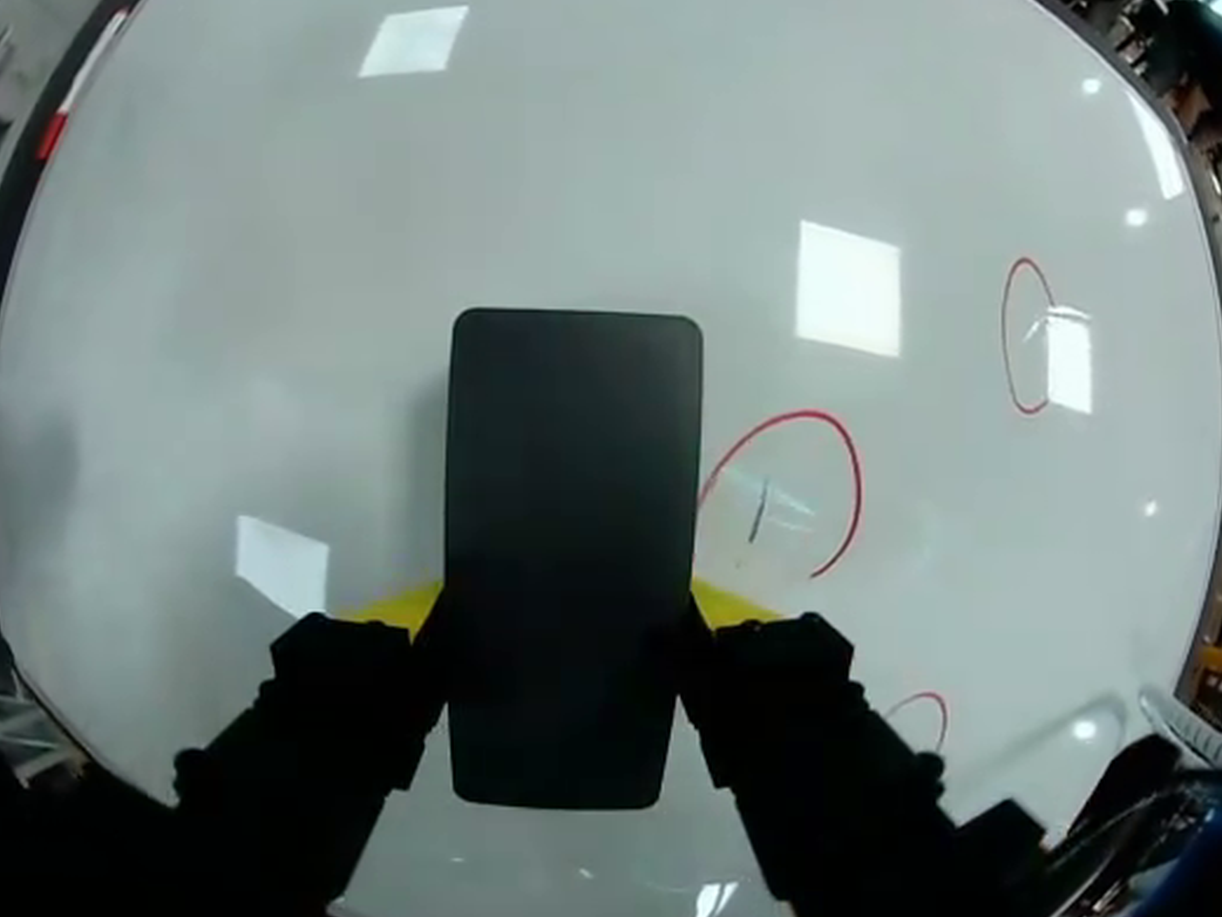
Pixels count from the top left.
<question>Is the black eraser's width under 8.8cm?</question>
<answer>yep</answer>
